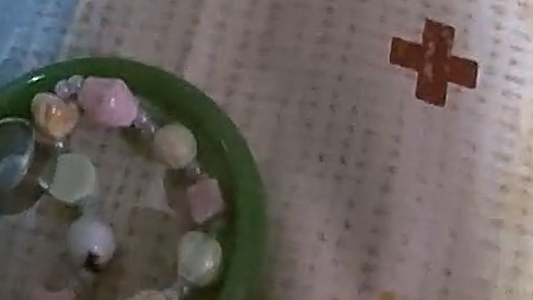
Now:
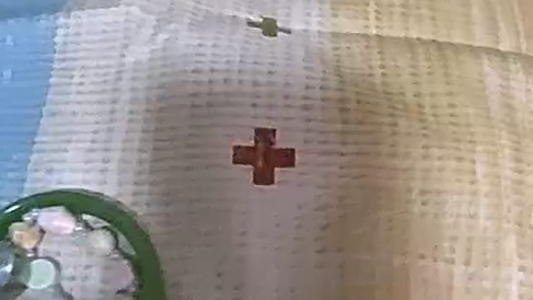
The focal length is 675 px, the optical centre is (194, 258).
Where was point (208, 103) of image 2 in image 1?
out of view
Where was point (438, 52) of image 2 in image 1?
out of view
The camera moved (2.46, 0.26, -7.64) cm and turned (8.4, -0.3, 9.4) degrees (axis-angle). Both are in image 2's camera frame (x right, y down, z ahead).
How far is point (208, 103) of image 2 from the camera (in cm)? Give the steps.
Match in image 1: out of view, so can't triangulate
Estimated depth ≈ 23.2 cm
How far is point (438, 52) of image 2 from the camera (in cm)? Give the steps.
Match in image 1: out of view, so can't triangulate
Estimated depth ≈ 23.1 cm
